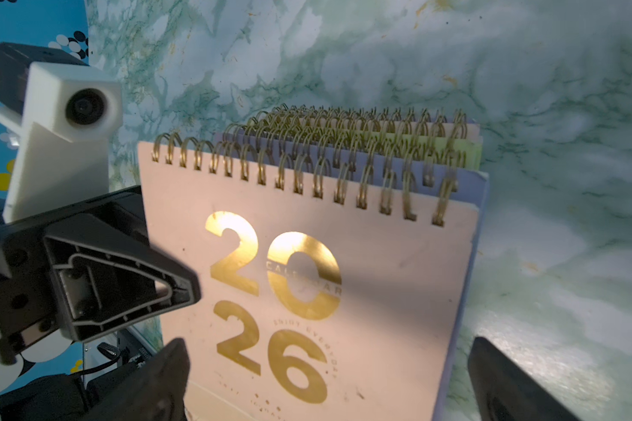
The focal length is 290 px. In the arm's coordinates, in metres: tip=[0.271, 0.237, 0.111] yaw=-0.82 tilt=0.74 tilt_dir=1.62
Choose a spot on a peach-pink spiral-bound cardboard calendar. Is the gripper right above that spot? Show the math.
Peach-pink spiral-bound cardboard calendar: at (396, 295)
Spot straight below the gripper: (355, 327)
Offset right in the image ≈ 0.017 m
Offset up in the image ≈ 0.015 m
Image right, in the arm's axes = (cos(yaw), sin(yaw)) = (cos(-0.82), sin(-0.82)) = (0.682, -0.731)
Image up, in the arm's axes = (-sin(yaw), cos(yaw)) = (0.731, 0.682)
Move = offset right × image right + offset up × image up = 0.017 × (0.682, -0.731) + 0.015 × (0.731, 0.682) = (0.023, -0.002) m
Goal = tip + move = (0.271, 0.237) + (0.023, -0.002) = (0.294, 0.235) m
Distance to move = √(0.023² + (-0.002)²) = 0.023 m
Lined up (within 0.02 m)? 0.023 ≥ 0.02, so no
